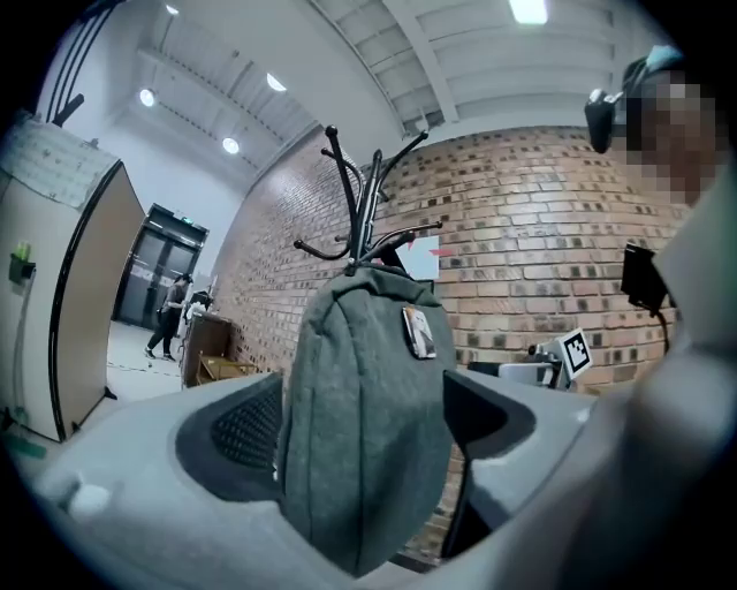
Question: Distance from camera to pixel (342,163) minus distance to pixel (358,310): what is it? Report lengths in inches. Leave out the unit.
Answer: 3.6

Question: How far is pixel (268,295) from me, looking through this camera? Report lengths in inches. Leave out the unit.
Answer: 56.9

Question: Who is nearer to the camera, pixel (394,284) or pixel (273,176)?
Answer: pixel (394,284)

